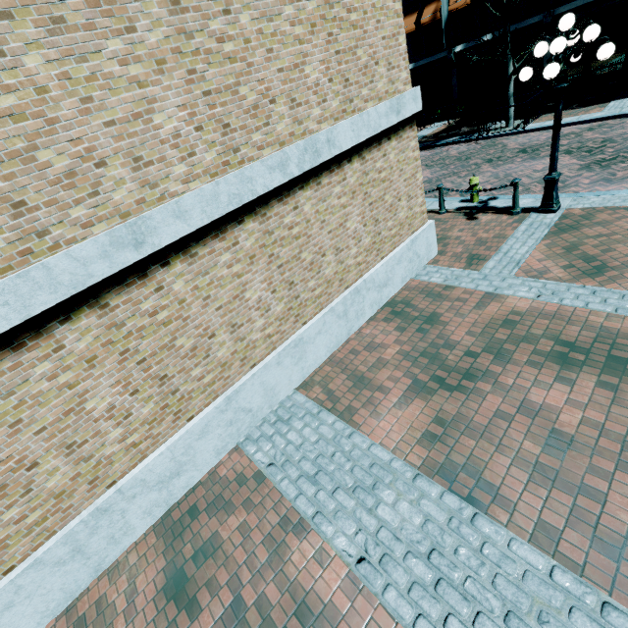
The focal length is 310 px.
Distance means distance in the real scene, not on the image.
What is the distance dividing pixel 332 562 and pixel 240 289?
3454 millimetres

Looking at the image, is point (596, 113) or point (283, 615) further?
point (596, 113)

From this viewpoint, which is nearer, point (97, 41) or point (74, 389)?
point (97, 41)

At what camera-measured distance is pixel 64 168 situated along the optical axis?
2.98m

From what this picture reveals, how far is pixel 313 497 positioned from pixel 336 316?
9.77ft

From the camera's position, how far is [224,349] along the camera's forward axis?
4.57 metres

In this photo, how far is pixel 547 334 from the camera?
15.8ft

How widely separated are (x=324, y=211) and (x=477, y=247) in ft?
14.1

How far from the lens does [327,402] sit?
16.7 ft

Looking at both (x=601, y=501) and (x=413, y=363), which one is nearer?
(x=601, y=501)

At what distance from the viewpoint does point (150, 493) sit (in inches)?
166

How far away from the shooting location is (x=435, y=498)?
3498 mm

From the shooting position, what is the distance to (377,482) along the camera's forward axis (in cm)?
384

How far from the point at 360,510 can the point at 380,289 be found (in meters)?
4.12

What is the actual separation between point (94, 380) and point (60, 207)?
186 centimetres

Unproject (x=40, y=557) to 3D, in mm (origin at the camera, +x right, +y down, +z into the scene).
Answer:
(-3077, 2745, 3535)

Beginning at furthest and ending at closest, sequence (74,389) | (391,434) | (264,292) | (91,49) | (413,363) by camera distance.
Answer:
(413,363)
(264,292)
(391,434)
(74,389)
(91,49)

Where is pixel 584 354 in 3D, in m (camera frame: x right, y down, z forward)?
(3.75, 0.57, 4.36)

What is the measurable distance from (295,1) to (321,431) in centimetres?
584

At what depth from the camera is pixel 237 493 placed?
4324mm

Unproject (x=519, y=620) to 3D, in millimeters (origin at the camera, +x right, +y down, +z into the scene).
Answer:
(1701, 2537, 2598)

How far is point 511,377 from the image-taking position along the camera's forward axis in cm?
442

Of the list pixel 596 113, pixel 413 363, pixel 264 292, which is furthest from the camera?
pixel 596 113
